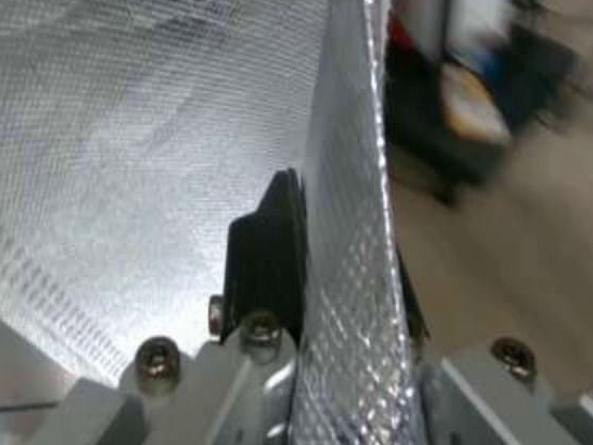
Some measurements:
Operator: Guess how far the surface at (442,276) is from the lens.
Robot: 0.796 m.
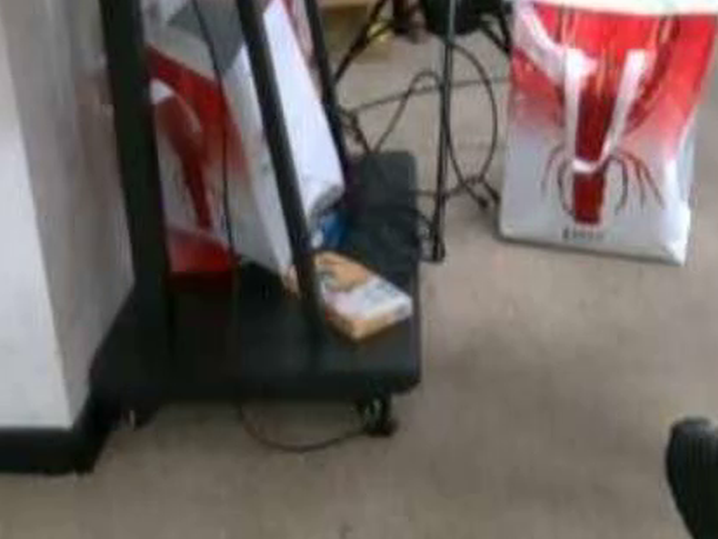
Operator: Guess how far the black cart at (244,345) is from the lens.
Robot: 1.066 m.
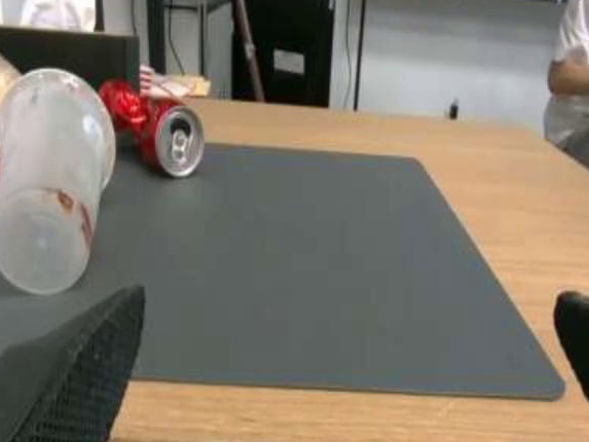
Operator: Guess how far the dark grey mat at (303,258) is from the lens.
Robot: 0.361 m.
